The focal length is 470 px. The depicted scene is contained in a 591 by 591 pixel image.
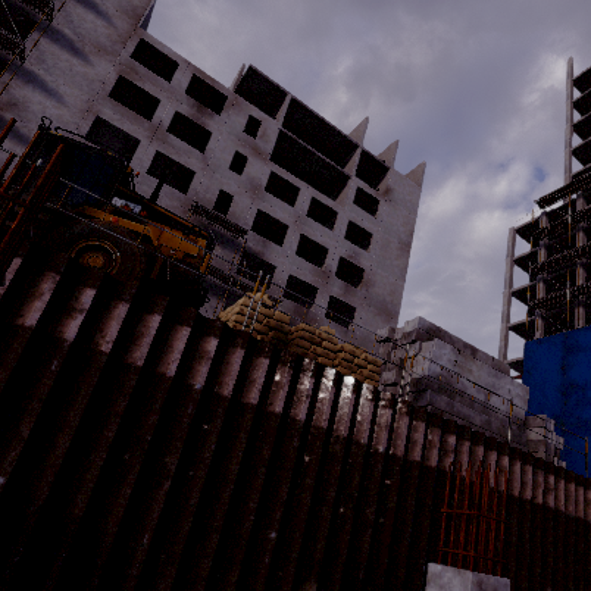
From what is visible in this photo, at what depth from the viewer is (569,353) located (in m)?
34.4

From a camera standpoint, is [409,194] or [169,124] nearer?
[169,124]

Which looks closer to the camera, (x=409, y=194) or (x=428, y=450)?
(x=428, y=450)

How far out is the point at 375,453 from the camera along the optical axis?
933cm

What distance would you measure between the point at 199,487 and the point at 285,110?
41195 mm

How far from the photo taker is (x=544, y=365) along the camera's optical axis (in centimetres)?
3605

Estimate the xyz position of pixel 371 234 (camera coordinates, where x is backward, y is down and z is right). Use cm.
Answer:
(-4468, -566, 731)

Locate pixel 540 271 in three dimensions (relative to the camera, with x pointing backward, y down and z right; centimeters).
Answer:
(-4269, -239, 2347)

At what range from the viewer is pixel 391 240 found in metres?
45.6

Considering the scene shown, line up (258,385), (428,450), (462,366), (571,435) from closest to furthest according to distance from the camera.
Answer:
1. (258,385)
2. (428,450)
3. (462,366)
4. (571,435)

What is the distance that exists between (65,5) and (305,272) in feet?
78.4

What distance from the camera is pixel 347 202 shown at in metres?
44.2

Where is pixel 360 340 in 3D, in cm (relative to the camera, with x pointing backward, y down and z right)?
(-4009, 392, 575)

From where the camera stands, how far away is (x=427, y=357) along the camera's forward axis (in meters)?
11.1

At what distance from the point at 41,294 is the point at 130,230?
395cm

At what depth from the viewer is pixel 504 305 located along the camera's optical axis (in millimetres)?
45538

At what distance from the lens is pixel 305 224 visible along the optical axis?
41.0 meters

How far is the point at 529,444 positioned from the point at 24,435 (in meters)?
12.6

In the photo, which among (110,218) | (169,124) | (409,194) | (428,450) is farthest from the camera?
(409,194)

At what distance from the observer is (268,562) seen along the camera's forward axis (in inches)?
299

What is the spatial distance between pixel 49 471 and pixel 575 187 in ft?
161

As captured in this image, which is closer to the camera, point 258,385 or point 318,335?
point 258,385

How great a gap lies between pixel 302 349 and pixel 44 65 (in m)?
33.0
